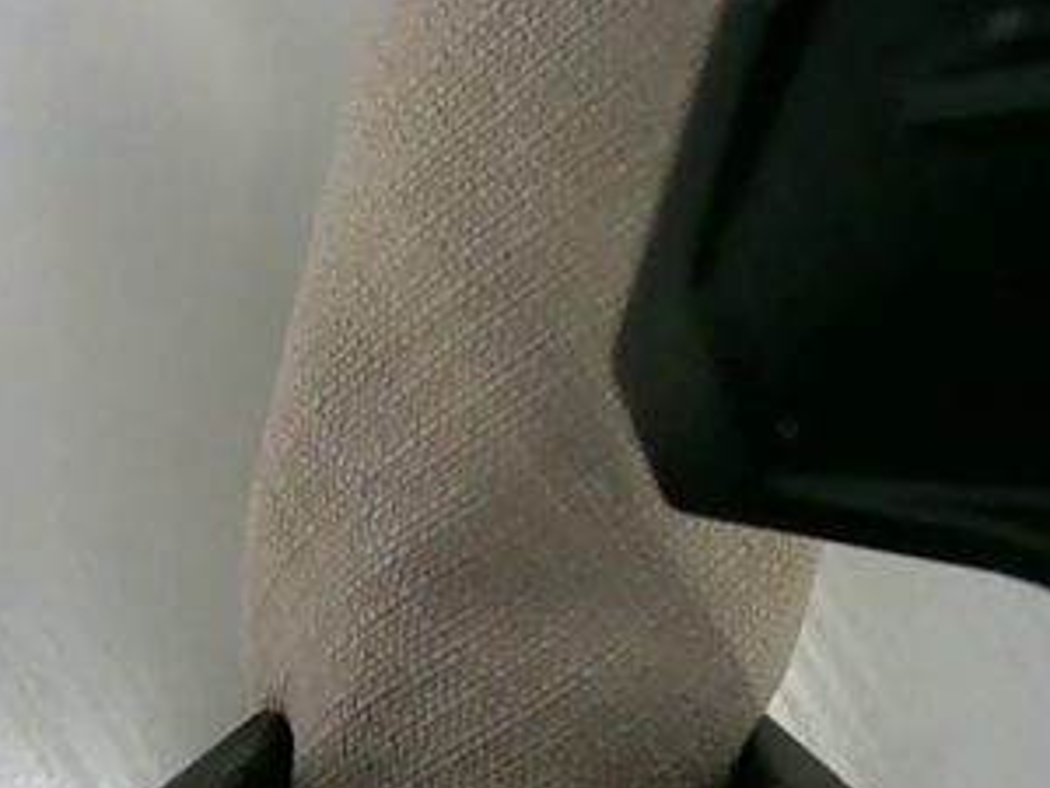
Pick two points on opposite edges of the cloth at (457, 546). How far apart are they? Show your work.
True span ≈ 5.3 cm
Edge pixels: (250, 538), (813, 562)
Span in pixels = √((813 − 250)² + (562 − 538)²) = 564 px
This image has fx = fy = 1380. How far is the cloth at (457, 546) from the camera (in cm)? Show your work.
Depth = focal length × true span ÷ span in pixels = 1380 × 5.3 ÷ 564 = 13.0 cm
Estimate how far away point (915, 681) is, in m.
0.16
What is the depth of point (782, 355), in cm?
6.5
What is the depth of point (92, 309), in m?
0.14
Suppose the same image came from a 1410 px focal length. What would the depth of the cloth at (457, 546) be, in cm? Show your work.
Depth = focal length × true span ÷ span in pixels = 1410 × 5.3 ÷ 564 = 13.2 cm
